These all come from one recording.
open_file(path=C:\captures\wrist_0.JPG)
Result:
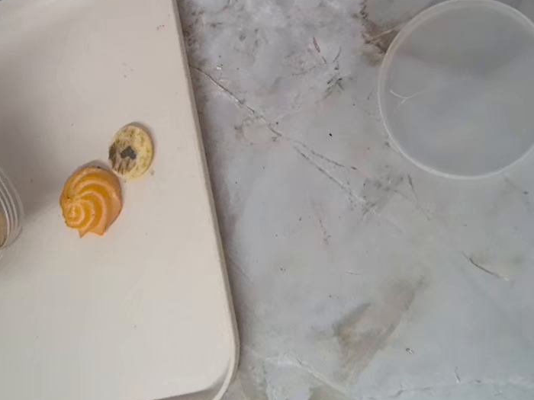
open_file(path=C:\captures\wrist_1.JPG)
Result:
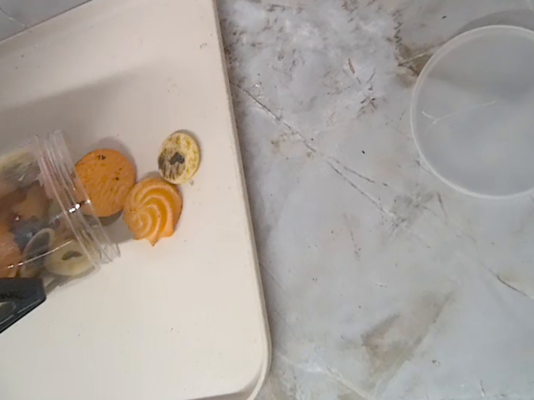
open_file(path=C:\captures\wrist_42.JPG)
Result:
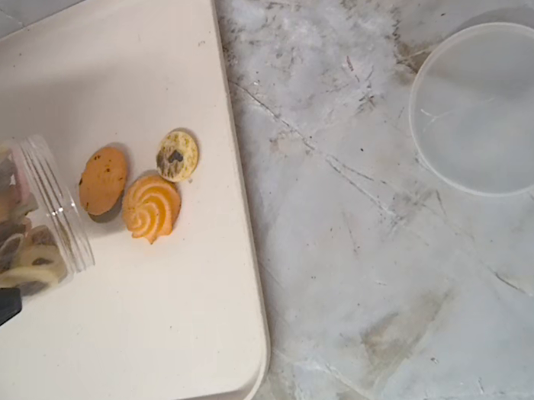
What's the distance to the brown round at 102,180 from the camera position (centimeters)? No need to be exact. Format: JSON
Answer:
{"result_cm": 34}
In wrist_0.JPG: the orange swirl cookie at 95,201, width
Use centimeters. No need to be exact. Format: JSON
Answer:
{"result_cm": 4}
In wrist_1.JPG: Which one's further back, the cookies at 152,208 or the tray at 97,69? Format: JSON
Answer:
{"result": "tray"}
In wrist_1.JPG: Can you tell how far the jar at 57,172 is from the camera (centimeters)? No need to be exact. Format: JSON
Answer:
{"result_cm": 28}
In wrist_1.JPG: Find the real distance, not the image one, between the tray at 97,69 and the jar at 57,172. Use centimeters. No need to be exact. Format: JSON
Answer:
{"result_cm": 11}
